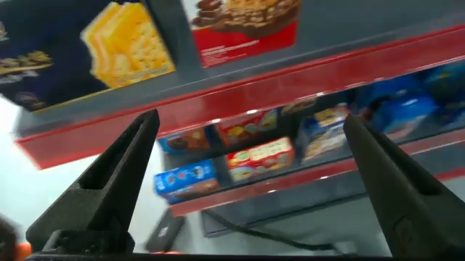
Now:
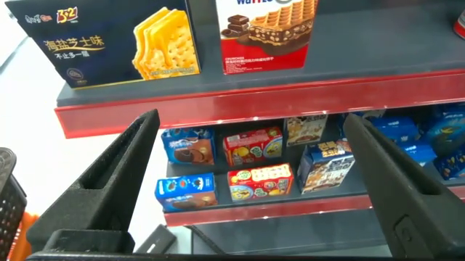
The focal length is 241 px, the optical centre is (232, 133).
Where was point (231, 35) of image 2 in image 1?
[204, 24]
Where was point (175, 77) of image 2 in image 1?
[148, 80]
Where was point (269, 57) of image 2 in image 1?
[253, 41]
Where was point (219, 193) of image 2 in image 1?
[221, 177]
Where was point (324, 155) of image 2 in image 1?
[321, 125]
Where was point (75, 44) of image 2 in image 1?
[17, 65]
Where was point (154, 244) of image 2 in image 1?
[166, 227]
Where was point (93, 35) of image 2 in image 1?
[32, 51]
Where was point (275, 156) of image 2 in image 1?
[270, 128]
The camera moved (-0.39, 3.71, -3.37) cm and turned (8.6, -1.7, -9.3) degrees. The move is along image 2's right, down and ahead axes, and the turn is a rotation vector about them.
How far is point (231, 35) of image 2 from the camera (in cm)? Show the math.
Match in image 1: (204, 24)
Lens distortion: small
Corrected for the turn = (204, 24) rotated by (-8.6, 1.7, 9.3) degrees = (227, 63)
Shift in y = 63 - 35 = 28 px
Pixels from centre = 63 - 133 = -70 px
Depth = (focal length * move down - pixels from centre * move ahead) / shift = (241 * 3.71 - (-70) * (-3.37)) / 28 = (894.11 - 235.9) / 28 = 658.21 / 28 = 23.5 cm
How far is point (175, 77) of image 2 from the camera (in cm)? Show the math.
Match in image 1: (148, 80)
Lens distortion: small
Corrected for the turn = (148, 80) rotated by (-8.6, 1.7, 9.3) degrees = (164, 105)
Shift in y = 105 - 77 = 28 px
Pixels from centre = 105 - 133 = -28 px
Depth = (focal length * move down - pixels from centre * move ahead) / shift = (241 * 3.71 - (-28) * (-3.37)) / 28 = (894.11 - 94.36) / 28 = 799.75 / 28 = 28.6 cm
